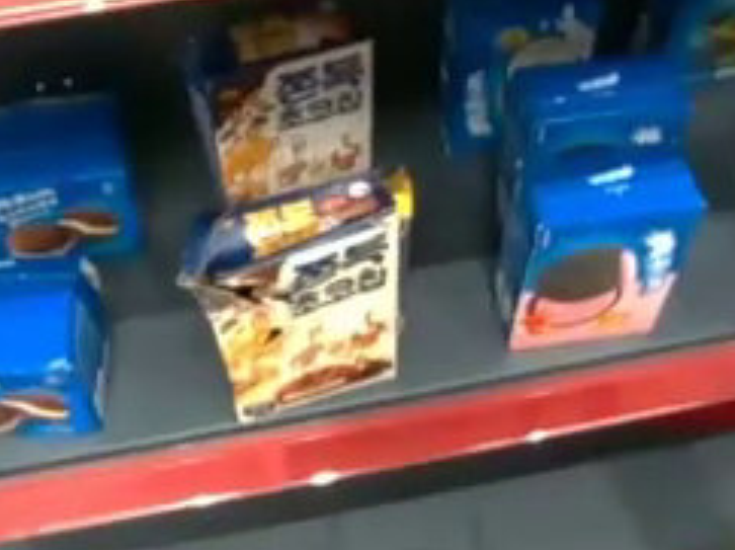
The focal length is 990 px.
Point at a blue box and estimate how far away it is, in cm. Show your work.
Position in the image: (16, 344)
Opposite edges: (9, 262), (9, 433)
Size in the image = 433 − 262 = 171 px
True size ≈ 10.3 cm
Distance from the camera = focal length × true size / size in the image = 990 × 10.3 / 171 = 59.6 cm
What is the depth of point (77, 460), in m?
0.600
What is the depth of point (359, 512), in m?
0.984
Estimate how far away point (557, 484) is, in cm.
99.0
